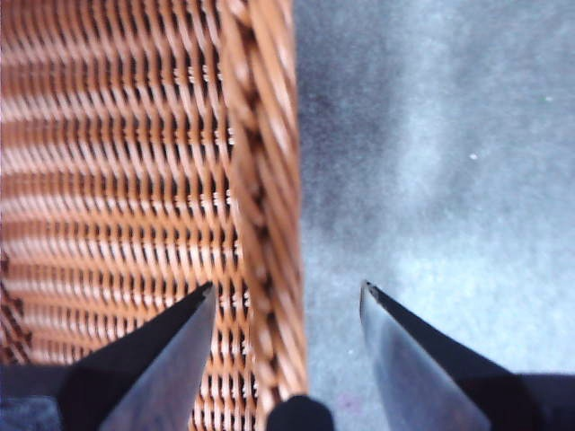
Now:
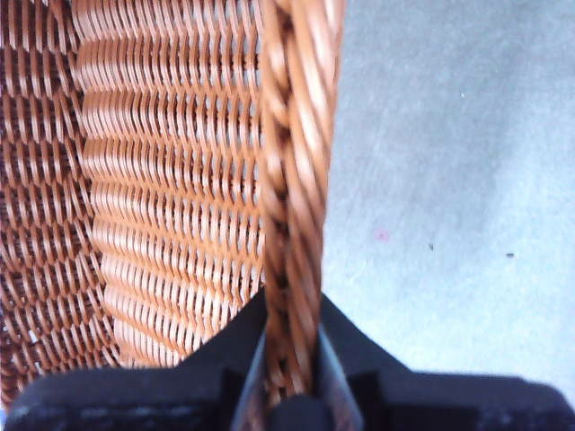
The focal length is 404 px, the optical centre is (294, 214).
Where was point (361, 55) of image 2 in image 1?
hidden
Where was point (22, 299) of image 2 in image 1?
out of view
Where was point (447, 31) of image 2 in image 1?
[428, 15]
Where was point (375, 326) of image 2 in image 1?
out of view
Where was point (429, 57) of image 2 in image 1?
[393, 77]
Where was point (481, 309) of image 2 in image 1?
out of view
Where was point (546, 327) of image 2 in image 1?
out of view
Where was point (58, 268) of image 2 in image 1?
out of view
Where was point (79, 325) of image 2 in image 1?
out of view
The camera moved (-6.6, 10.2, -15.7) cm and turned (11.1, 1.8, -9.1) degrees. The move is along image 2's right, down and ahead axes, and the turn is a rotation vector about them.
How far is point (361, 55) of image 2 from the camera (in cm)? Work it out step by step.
Same point in image 1: hidden, so can't triangulate
Depth ≈ 31.1 cm
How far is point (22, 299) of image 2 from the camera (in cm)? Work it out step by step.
Same point in image 1: out of view, so can't triangulate
Depth ≈ 23.3 cm
